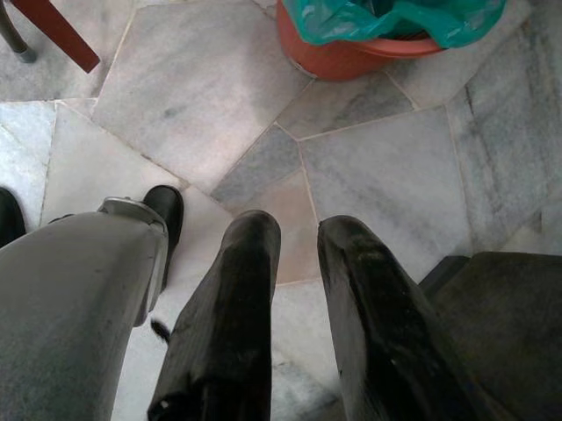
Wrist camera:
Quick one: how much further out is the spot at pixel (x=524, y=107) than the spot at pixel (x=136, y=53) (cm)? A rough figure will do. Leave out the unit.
10

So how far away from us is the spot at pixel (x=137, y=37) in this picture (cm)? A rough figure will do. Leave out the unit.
58

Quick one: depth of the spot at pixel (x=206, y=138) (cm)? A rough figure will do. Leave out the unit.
61

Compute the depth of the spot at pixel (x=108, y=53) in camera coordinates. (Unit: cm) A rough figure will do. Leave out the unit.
57

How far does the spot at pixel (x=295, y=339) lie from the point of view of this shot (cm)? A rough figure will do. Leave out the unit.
66

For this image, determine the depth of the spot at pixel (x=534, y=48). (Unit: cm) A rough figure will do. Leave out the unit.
67

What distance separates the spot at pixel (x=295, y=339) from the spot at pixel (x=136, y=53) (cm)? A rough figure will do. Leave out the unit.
57

